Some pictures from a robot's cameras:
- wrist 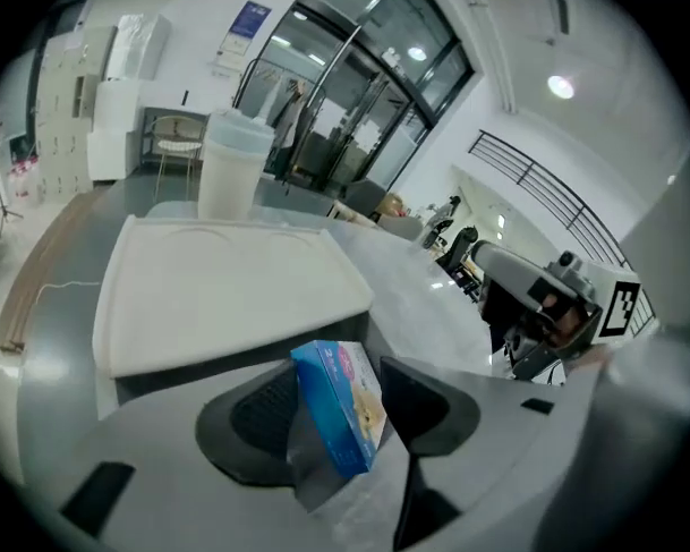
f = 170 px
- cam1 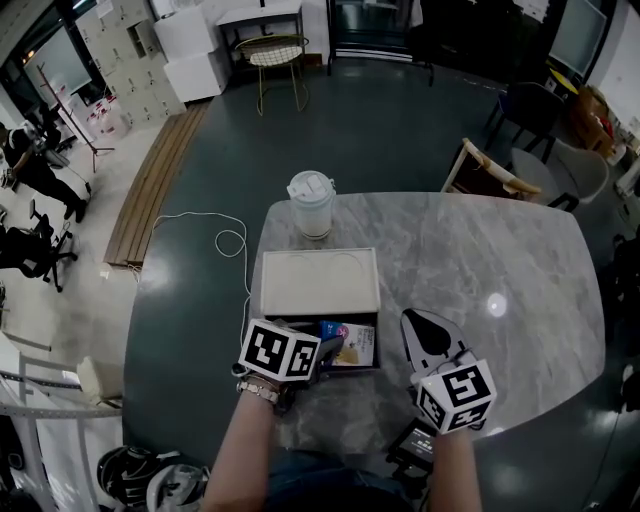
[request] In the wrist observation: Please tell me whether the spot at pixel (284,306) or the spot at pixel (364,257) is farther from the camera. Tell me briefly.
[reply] The spot at pixel (364,257).
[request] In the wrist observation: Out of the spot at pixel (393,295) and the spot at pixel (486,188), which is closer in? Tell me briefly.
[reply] Closer: the spot at pixel (393,295)
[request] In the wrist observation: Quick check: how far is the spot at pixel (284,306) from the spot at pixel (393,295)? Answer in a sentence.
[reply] It's about 0.286 m.
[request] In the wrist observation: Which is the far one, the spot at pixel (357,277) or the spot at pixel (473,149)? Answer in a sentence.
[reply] I'd go with the spot at pixel (473,149).
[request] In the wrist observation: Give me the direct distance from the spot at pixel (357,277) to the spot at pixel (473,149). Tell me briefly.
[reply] About 5.363 m.
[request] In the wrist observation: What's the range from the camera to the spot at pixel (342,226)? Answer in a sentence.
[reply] I'd estimate 0.532 m.
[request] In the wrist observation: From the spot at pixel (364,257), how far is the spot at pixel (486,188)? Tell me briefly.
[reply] 4.837 m or so.
